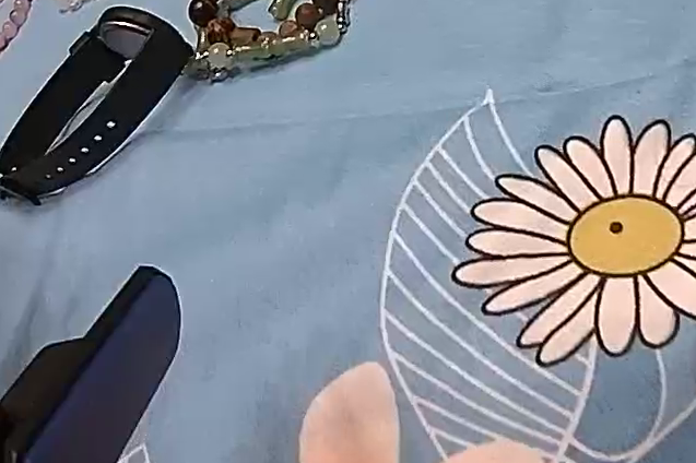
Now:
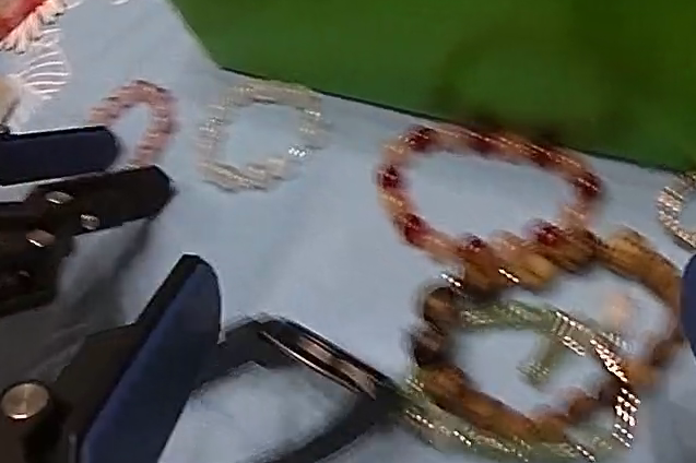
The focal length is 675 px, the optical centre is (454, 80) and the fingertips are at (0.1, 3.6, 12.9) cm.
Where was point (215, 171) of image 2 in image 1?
out of view
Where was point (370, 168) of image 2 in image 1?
out of view
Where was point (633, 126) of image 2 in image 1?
out of view
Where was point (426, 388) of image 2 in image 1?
[207, 34]
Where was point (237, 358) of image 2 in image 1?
[85, 62]
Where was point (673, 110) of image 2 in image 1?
out of view
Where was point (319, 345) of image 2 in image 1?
[139, 15]
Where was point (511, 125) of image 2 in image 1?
out of view
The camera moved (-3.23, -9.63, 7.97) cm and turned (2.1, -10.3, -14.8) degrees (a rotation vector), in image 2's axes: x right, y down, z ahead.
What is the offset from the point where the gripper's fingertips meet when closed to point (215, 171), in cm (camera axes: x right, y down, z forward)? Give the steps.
Same point in image 1: out of view, so can't triangulate
Depth by eye: about 22.5 cm
Right of the camera: about -8.4 cm
Down from the camera: about 3.2 cm
Offset = (right, down, depth) - fingertips = (-8.4, 3.2, 22.5) - (0.1, 3.6, 12.9) = (-8.5, -0.4, 9.6) cm
Is that point where the fingertips would close? no
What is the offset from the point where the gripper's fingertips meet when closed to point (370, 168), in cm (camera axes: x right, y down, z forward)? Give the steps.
Same point in image 1: out of view, so can't triangulate
Depth by eye: about 20.9 cm
Right of the camera = (x - centre x) * depth / focal length = (370 - 454) * 20.9 / 675 = -2.6 cm
Down from the camera = (y - centre y) * depth / focal length = (168 - 80) * 20.9 / 675 = 2.7 cm
Offset = (right, down, depth) - fingertips = (-2.6, 2.7, 20.9) - (0.1, 3.6, 12.9) = (-2.7, -0.9, 8.0) cm
Is that point where the fingertips would close? no
